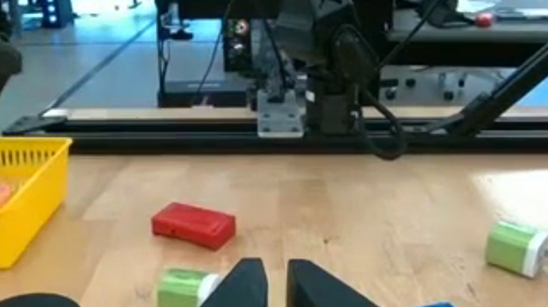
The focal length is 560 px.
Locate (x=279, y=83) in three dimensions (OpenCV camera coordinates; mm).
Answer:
(5, -94, 763)

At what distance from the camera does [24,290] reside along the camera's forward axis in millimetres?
374

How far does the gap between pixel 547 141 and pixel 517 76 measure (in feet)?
0.28

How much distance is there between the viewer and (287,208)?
1.632 feet

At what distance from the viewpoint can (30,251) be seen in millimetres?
422

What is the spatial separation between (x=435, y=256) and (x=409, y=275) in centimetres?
3.5

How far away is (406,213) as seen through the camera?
494 mm

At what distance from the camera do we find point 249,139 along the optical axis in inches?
24.22

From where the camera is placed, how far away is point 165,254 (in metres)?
0.42

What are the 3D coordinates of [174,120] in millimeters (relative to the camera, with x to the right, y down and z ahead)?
(-122, -39, 672)

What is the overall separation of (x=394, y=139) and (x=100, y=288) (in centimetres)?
36.6

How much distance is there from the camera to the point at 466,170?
1.903 feet

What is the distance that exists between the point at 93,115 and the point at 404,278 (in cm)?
45.9

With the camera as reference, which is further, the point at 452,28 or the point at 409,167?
the point at 452,28

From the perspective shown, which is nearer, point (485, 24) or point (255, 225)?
point (255, 225)

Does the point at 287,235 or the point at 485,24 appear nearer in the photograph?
the point at 287,235

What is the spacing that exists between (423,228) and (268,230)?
12.7 centimetres

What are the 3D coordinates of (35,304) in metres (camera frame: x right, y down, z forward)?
(-0.092, 0.058, 0.203)

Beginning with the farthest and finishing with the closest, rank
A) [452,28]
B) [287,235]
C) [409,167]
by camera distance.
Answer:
1. [452,28]
2. [409,167]
3. [287,235]

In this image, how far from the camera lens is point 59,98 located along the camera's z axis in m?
3.10

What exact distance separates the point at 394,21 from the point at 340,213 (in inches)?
24.74

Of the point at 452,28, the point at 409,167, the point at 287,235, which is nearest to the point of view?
the point at 287,235

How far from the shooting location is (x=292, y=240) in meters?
0.45
